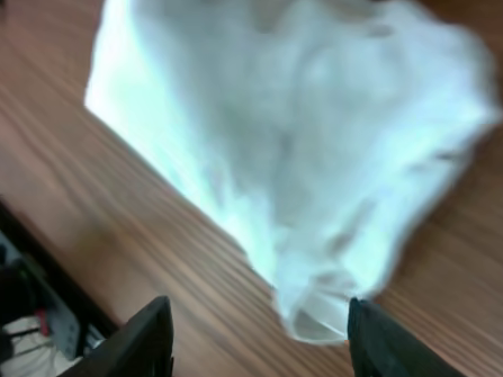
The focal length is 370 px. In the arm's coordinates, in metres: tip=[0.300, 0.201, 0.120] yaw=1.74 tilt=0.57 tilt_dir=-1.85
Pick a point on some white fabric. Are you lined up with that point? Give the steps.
White fabric: at (360, 96)
Going straight down, the gripper lands at: (377, 213)
Offset right in the image ≈ -0.013 m
Offset up in the image ≈ 0.059 m
Image right, in the arm's axes = (cos(yaw), sin(yaw)) = (cos(1.74), sin(1.74)) = (-0.168, 0.986)
Image up, in the arm's axes = (-sin(yaw), cos(yaw)) = (-0.986, -0.168)
Move = offset right × image right + offset up × image up = -0.013 × (-0.168, 0.986) + 0.059 × (-0.986, -0.168) = (-0.056, -0.023) m
Target = tip + move = (0.300, 0.201) + (-0.056, -0.023) = (0.244, 0.178) m
Length of the move = √((-0.056)² + (-0.023)²) = 0.061 m
Lined up (within 0.02 m)? 0.061 ≥ 0.02, so no
